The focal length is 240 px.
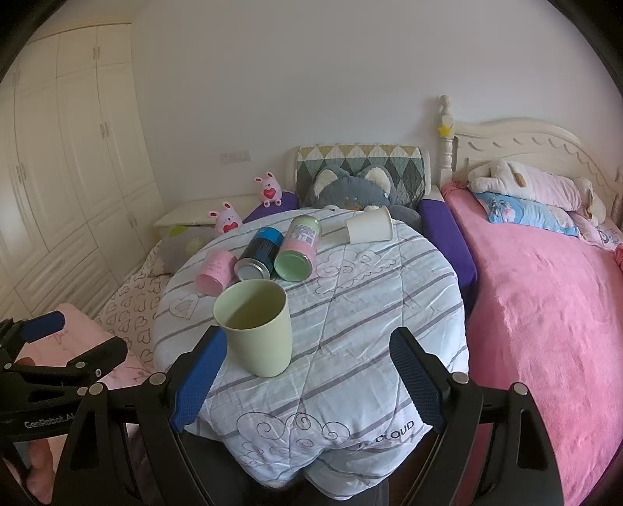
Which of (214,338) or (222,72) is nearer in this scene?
(214,338)

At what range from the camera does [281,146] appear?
1.340m

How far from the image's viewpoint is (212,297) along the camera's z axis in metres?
0.400

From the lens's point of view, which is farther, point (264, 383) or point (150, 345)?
point (150, 345)

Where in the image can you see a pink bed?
(545, 311)

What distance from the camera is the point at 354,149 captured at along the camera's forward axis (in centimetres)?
112.8

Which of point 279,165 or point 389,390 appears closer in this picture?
point 389,390

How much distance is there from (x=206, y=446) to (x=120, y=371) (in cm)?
44.1

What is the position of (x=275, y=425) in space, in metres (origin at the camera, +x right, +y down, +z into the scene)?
(-0.035, 0.173, 0.221)

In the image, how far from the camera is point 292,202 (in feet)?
3.821

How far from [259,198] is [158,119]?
1355 millimetres

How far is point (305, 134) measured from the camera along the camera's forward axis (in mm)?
1254

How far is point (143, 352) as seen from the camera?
81.8 centimetres

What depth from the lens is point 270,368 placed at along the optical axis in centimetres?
25.2

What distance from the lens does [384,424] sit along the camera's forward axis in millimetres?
210

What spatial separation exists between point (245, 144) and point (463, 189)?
1355 millimetres

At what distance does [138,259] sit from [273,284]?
6.770 ft

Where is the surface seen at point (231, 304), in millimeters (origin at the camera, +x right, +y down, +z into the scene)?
(-85, 42, 258)
